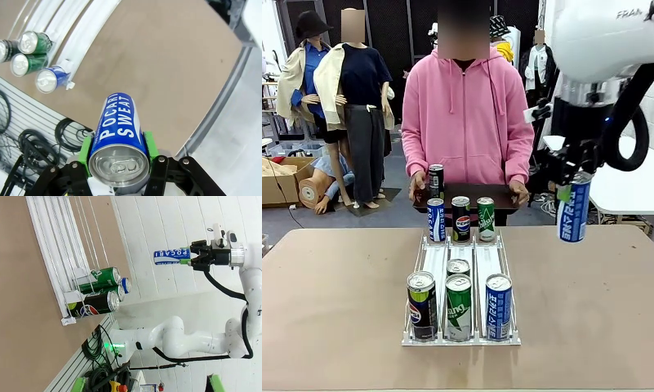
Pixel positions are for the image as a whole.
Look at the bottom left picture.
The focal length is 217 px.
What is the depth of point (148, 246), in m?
1.95
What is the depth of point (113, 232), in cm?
101.8
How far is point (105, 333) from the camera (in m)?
1.09
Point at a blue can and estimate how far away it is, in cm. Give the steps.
Location: (171, 257)
Endpoints: (153, 257), (190, 255)
Size in the image = sqrt((190 - 153)**2 + (257 - 255)**2) = 37 px
Physical size ~ 13.0 cm
Distance from the camera = focal length * physical size / size in the image = 217 * 13.0 / 37 = 76.2 cm
